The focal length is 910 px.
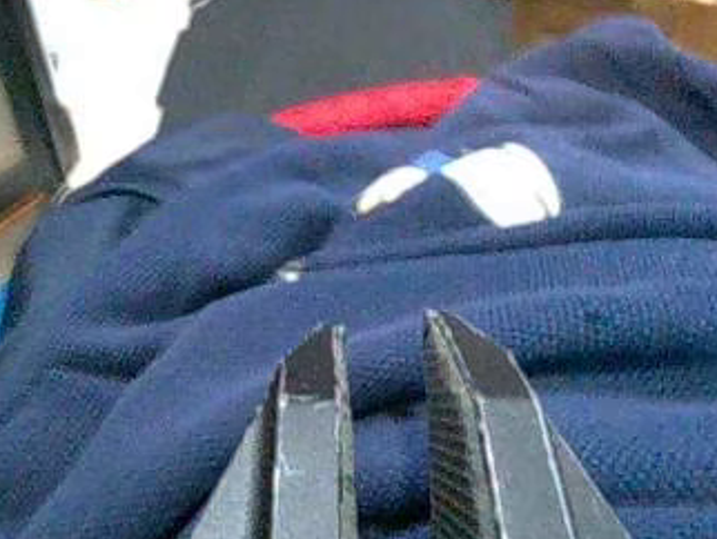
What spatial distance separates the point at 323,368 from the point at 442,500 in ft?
0.059

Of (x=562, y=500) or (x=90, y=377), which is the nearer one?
(x=562, y=500)

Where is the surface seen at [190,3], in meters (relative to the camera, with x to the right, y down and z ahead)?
(-0.255, -0.403, 1.350)

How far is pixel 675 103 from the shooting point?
24.6 cm

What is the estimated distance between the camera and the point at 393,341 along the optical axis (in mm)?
128

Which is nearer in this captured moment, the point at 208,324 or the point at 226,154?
the point at 208,324

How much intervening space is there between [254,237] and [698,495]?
99 mm

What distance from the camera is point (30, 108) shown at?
3.225 ft

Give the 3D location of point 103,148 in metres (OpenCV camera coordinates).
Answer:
(-0.314, -0.150, 1.095)

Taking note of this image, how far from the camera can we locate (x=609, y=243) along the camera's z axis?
6.07 inches

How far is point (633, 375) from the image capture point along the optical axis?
0.429 ft

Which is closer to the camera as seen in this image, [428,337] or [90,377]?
[428,337]

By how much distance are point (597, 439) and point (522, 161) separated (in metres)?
0.085

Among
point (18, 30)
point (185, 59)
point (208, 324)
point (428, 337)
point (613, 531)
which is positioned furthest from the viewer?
point (185, 59)

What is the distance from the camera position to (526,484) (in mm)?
82

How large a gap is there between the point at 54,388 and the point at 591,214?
0.322 ft

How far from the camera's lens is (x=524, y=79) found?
24.9 centimetres

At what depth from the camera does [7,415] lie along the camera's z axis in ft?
0.527

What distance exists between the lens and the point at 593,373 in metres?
0.131

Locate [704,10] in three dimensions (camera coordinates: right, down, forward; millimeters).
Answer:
(346, -262, 944)

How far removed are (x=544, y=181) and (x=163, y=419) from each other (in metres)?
0.092

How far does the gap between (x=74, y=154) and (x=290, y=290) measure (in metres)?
0.974

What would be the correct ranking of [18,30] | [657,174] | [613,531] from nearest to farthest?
[613,531]
[657,174]
[18,30]
